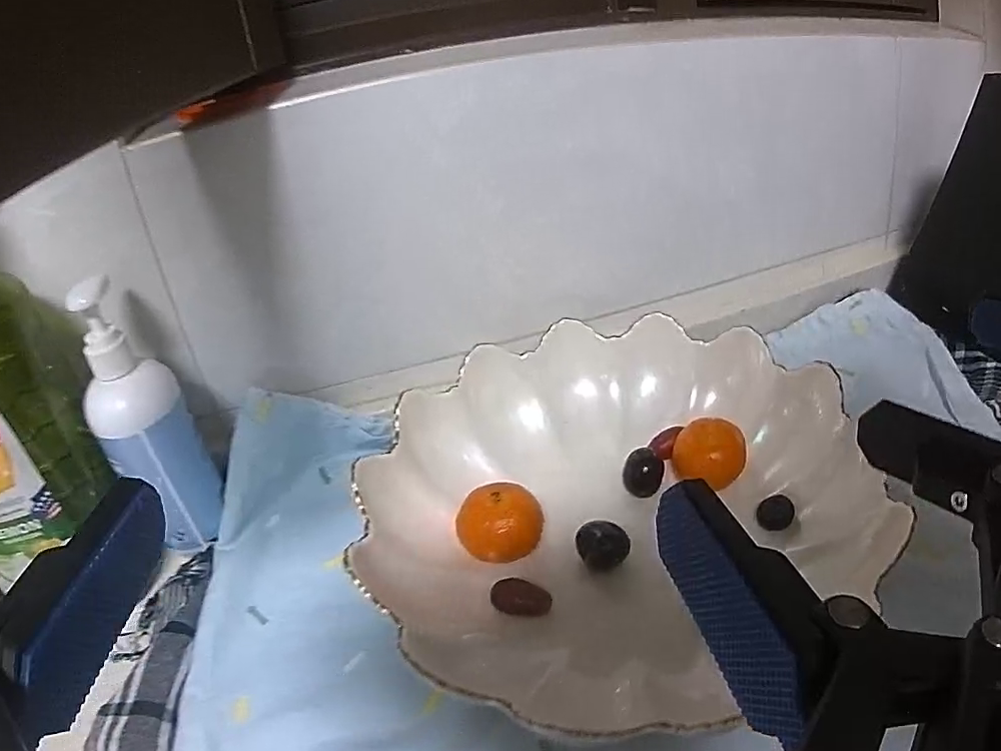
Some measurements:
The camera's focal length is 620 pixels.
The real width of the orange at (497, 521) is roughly 1.8 inches.
